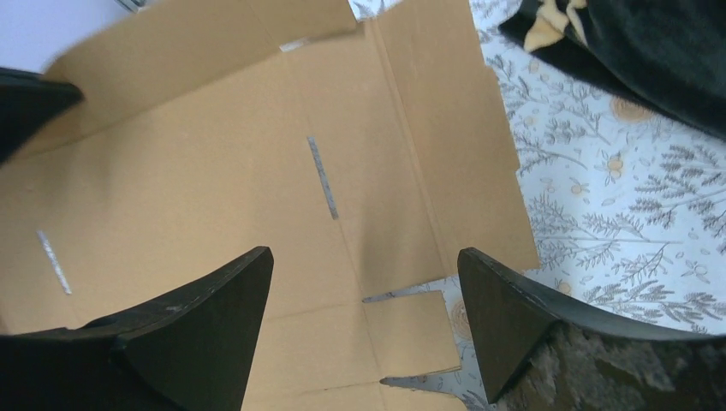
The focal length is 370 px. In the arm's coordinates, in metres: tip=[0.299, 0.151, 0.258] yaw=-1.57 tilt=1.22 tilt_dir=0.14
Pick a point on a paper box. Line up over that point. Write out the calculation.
Paper box: pixel (324, 150)
Going straight down, the gripper lands at: (428, 286)
Offset right in the picture ~ -0.056 m
Offset up in the picture ~ 0.090 m
Picture right, in the arm's axes = (cos(yaw), sin(yaw)) = (cos(-1.57), sin(-1.57)) = (0.001, -1.000)
Picture up, in the arm's axes = (-sin(yaw), cos(yaw)) = (1.000, 0.001)
Move = offset right * picture right + offset up * picture up = -0.056 * (0.001, -1.000) + 0.090 * (1.000, 0.001) = (0.090, 0.056) m
Goal = tip + move = (0.299, 0.151) + (0.090, 0.056) = (0.389, 0.207) m
Distance to move = sqrt(0.090**2 + 0.056**2) = 0.106 m
Already lined up (within 0.02 m)? 0.106 >= 0.02, so no
